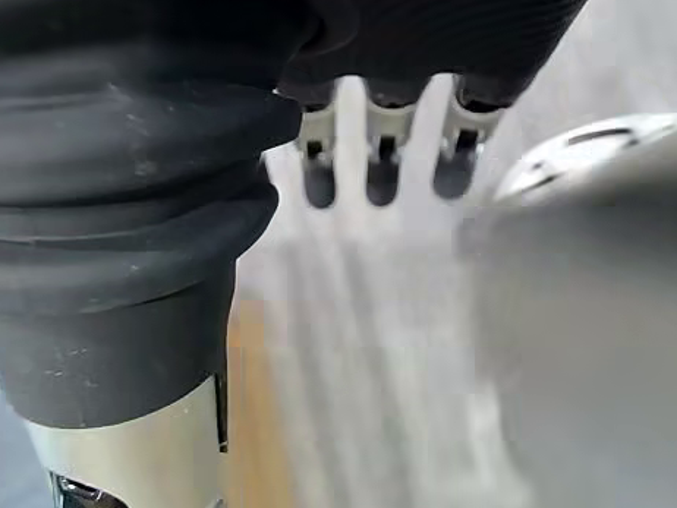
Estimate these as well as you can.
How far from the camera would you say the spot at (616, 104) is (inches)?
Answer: ~18.5 inches
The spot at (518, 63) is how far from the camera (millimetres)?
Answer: ~99 millimetres
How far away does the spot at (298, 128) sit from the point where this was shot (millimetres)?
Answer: ~67 millimetres
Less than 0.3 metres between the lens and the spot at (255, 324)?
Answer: nope
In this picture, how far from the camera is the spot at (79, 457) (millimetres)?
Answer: ~69 millimetres
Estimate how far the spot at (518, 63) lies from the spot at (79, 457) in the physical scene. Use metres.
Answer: ~0.114 metres
